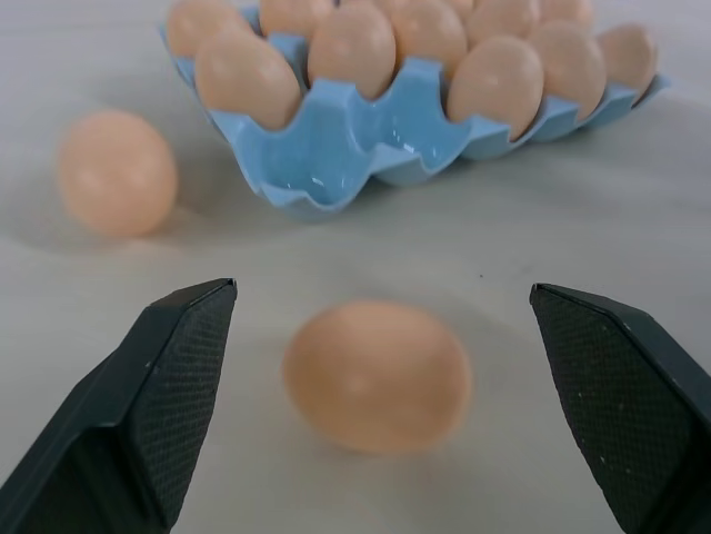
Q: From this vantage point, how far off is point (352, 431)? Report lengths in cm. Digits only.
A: 10.2
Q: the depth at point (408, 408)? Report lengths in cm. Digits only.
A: 10.3
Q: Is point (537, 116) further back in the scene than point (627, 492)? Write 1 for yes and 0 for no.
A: 1
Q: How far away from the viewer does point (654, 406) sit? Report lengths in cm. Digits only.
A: 6.3
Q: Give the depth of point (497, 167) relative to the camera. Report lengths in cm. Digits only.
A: 21.5
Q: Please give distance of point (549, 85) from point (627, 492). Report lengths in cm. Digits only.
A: 18.4
